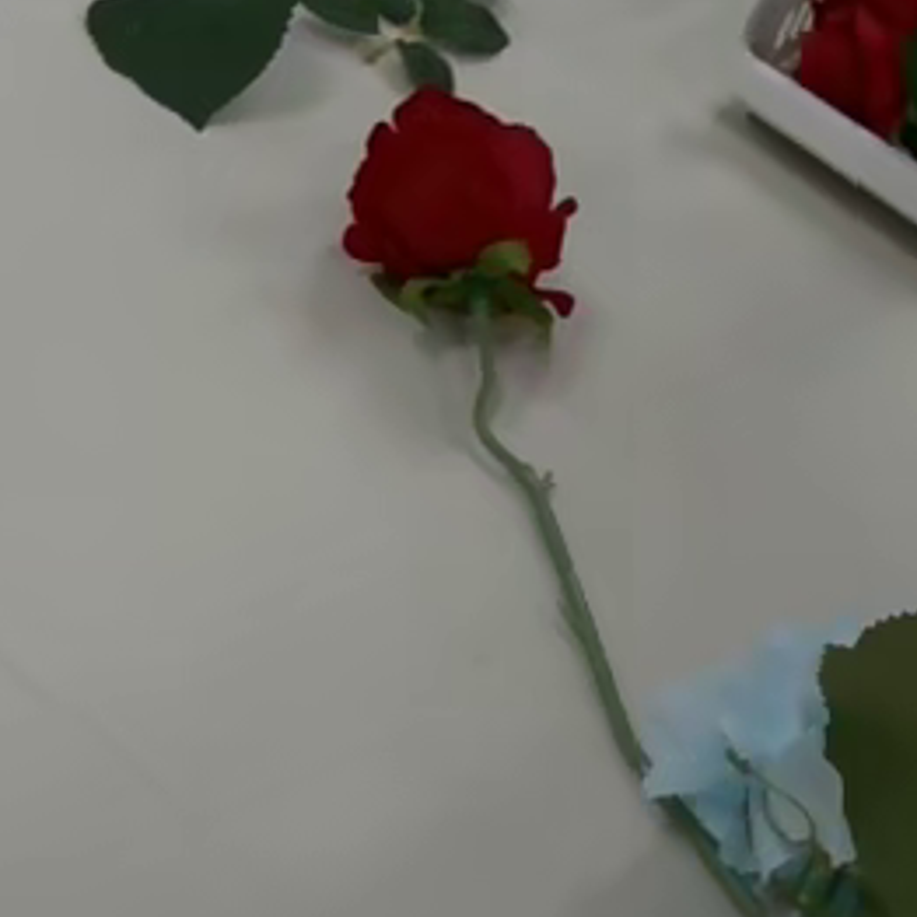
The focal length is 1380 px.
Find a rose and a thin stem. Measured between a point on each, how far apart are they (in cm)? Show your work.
Rose: pixel (439, 183), depth ≈ 47.9 cm
Thin stem: pixel (540, 495), depth ≈ 46.6 cm
Offset across the image ≈ 11.4 cm
Depth offset = 47.9 − 46.6 = 1.3 cm
Straight-line distance = √(offset across the image² + depth offset²) = √(11.4² + 1.3²) = 11.5 cm
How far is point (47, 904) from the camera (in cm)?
30.7
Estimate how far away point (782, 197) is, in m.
0.698
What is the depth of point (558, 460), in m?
0.486
